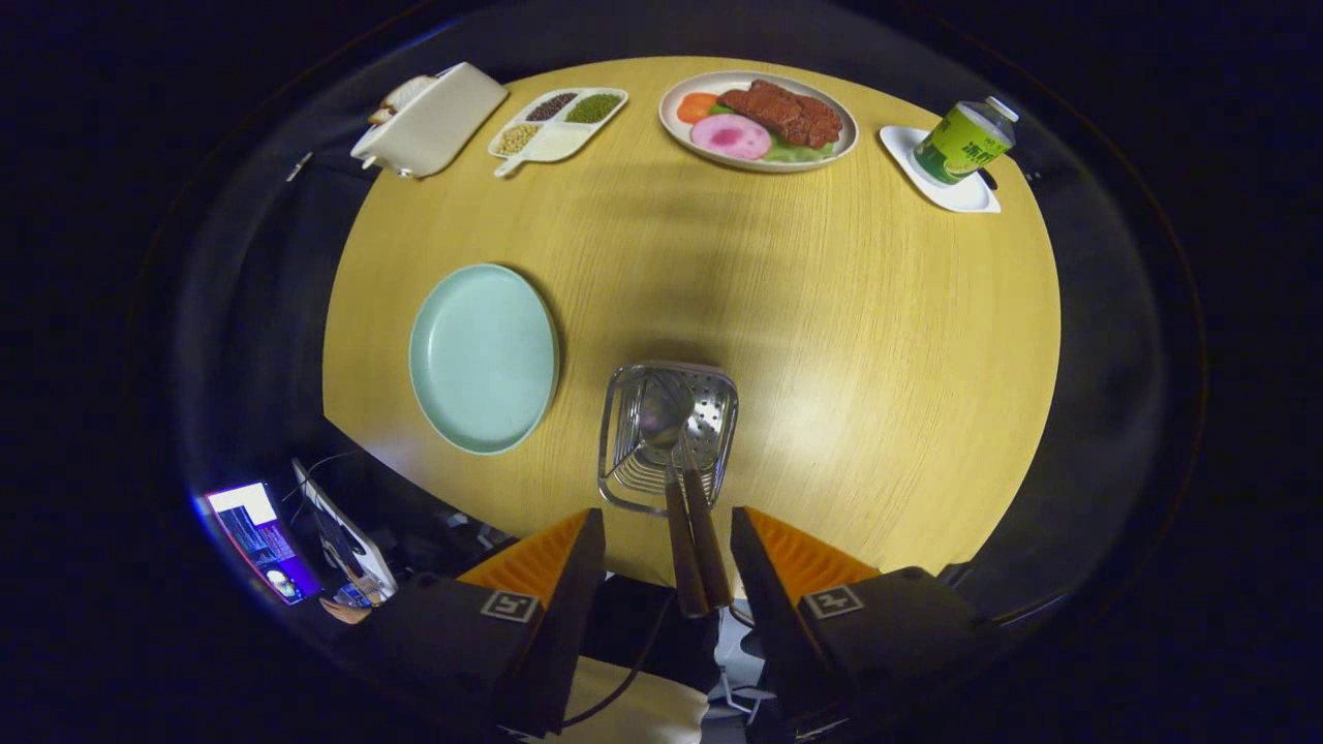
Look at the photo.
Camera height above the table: 273 millimeters
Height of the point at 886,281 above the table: 0 millimeters
